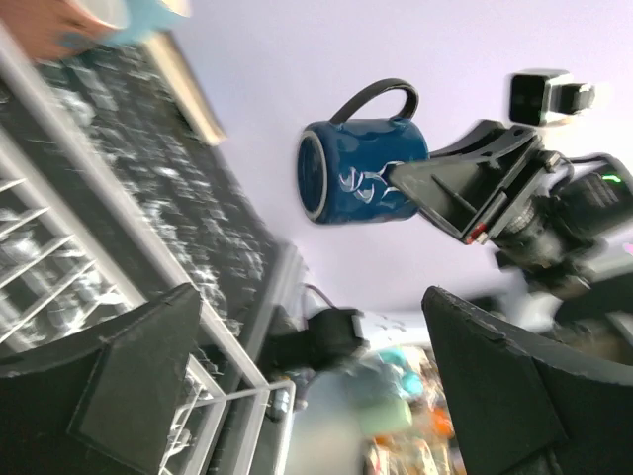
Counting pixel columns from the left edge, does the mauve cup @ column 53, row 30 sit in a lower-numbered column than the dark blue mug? yes
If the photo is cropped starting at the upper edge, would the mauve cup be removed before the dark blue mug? yes
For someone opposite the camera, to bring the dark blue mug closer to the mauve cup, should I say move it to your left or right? right
